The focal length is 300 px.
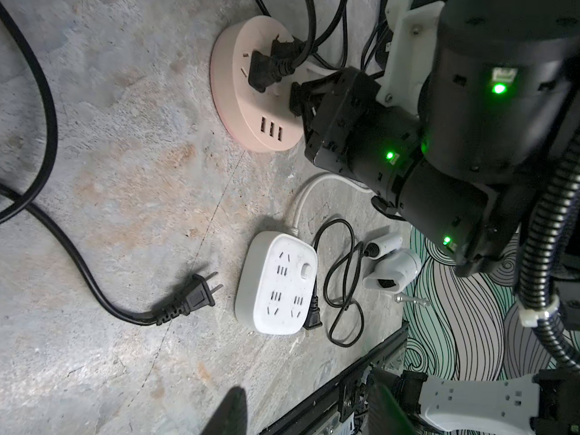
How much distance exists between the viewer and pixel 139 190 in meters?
0.222

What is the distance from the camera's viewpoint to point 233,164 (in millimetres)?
286

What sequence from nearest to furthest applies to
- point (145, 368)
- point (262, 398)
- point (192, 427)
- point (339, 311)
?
point (145, 368)
point (192, 427)
point (262, 398)
point (339, 311)

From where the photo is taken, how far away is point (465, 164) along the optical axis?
124mm

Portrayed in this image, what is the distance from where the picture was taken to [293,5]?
13.28 inches

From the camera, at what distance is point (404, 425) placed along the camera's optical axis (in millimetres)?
70

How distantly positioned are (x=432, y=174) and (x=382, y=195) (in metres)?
0.037

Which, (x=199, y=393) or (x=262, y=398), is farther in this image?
(x=262, y=398)

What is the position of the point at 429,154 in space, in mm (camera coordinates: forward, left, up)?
(137, -66, 27)

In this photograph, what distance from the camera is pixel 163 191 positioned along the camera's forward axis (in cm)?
23.5

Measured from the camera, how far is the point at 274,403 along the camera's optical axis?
0.362m

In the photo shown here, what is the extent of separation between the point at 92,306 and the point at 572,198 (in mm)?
264

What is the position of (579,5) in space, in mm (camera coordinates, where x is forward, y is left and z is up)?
(102, -103, 70)

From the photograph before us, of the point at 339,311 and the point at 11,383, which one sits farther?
the point at 339,311

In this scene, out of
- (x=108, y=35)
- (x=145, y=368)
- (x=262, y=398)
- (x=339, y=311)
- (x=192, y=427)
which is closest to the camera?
(x=108, y=35)

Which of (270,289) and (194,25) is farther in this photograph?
(270,289)

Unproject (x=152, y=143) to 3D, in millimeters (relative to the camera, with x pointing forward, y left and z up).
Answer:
(226, 100, 50)

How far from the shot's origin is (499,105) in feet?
0.342

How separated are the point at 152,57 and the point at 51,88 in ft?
0.224

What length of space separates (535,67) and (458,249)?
8.5 cm

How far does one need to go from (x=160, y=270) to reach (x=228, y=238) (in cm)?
6.9

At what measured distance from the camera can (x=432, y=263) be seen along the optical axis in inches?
31.47

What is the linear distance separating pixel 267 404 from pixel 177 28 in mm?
367
